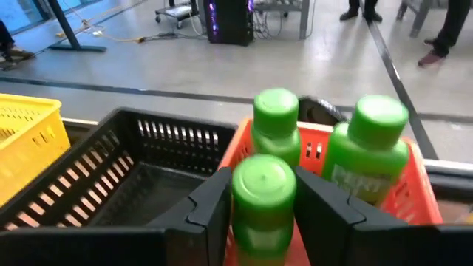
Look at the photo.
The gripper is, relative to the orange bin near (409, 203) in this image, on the left.
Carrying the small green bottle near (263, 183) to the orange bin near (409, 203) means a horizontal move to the right in the frame.
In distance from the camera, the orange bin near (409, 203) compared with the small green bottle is farther.
